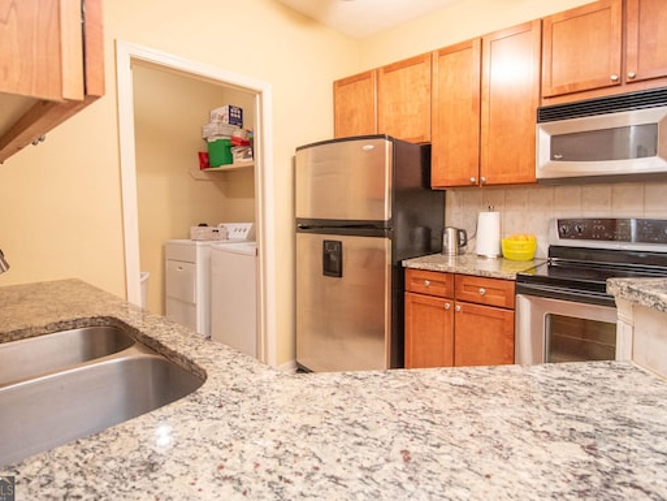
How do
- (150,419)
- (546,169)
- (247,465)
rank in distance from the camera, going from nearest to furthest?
(247,465), (150,419), (546,169)

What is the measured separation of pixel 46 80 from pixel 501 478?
68 cm

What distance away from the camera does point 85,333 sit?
119 cm

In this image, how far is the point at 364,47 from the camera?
10.5 feet

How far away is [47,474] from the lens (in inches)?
17.7

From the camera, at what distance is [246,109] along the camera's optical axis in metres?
3.77

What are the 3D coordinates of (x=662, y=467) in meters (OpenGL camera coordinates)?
(0.37, -0.24, -0.41)

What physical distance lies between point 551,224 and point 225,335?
243 cm

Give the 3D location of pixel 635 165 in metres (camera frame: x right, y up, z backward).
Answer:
(1.42, 0.40, -1.74)

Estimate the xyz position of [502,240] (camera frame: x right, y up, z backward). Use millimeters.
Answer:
(1088, 66, -2435)

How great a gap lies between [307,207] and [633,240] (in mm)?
1923

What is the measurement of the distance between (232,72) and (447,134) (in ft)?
4.53

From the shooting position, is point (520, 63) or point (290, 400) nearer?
point (290, 400)

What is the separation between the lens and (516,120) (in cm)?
212

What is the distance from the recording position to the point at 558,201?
2300 mm

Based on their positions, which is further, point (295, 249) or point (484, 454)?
point (295, 249)

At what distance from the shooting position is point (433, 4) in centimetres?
263

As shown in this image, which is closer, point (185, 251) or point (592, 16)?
point (592, 16)

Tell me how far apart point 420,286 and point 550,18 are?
159cm

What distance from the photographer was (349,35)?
3.12 meters

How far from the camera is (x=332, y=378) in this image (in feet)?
2.20

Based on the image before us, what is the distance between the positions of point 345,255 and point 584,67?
1.63m

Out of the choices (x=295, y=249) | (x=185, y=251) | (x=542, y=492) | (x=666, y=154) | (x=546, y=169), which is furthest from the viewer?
(x=185, y=251)
